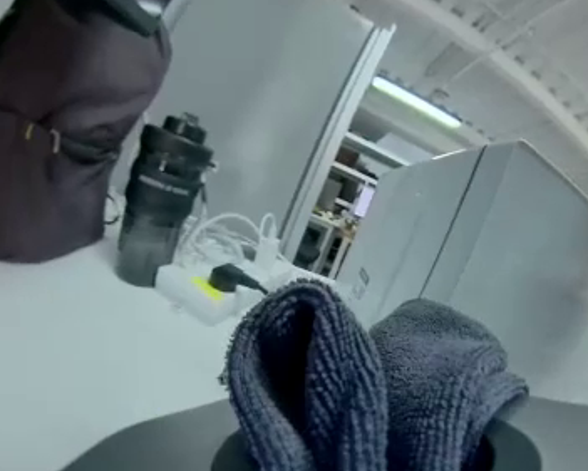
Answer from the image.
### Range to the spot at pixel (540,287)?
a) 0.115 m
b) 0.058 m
a

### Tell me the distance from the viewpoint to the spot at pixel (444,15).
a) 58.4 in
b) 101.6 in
a

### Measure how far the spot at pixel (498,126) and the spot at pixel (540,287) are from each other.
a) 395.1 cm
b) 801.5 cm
a

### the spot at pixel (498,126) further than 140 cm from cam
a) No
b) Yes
b

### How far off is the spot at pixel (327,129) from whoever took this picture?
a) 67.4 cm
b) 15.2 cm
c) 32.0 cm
a

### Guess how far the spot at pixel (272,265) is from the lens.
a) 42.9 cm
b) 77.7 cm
a

